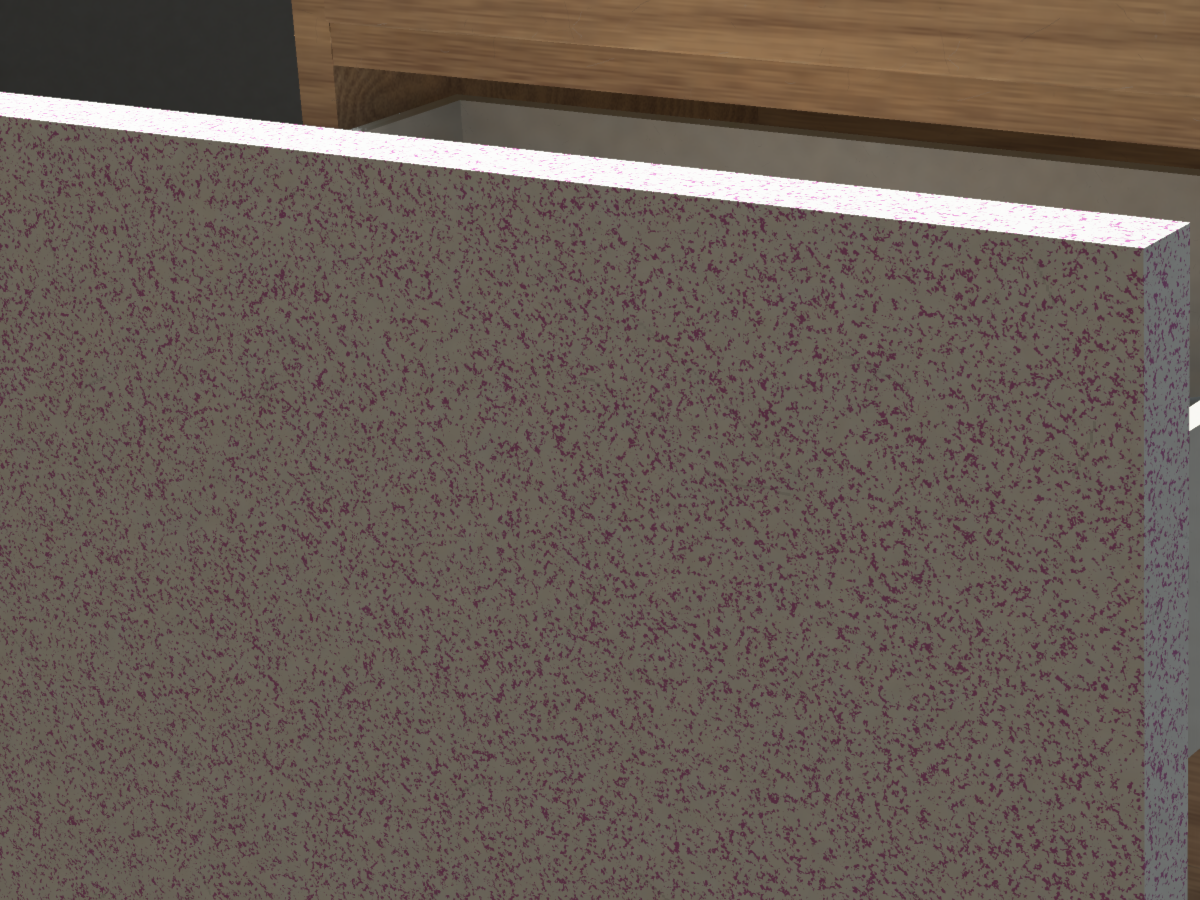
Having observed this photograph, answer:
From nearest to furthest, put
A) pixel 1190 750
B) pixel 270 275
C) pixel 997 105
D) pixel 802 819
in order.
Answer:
pixel 802 819 → pixel 270 275 → pixel 1190 750 → pixel 997 105

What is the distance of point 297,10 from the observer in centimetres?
112.2

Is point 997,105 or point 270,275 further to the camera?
point 997,105

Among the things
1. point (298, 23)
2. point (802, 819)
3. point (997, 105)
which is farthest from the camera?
point (298, 23)

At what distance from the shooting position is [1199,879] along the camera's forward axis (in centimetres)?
100.0

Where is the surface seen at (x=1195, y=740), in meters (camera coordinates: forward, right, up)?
(0.773, 0.152, -0.074)

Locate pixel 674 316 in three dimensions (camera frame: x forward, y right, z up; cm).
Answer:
(63.4, 1.6, 2.8)

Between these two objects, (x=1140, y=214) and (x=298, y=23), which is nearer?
(x=1140, y=214)

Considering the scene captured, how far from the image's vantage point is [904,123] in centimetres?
131.2

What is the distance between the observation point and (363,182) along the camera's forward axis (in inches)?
26.55

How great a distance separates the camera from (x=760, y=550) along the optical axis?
63.9 centimetres

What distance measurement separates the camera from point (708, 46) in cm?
100.2

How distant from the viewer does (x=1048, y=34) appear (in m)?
0.925

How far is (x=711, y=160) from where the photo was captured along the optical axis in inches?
42.97

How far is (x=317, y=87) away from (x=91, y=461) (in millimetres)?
397

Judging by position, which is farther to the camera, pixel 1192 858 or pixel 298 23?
pixel 298 23

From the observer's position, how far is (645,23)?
101.5cm

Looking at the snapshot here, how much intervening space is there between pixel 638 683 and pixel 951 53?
34.4 centimetres

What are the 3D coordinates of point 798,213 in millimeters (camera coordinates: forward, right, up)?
(608, 40, 48)

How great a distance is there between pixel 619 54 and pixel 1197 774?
31.2 cm

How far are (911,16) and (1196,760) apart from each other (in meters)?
0.255

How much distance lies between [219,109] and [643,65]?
3616 millimetres

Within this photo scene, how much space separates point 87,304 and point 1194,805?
425 mm
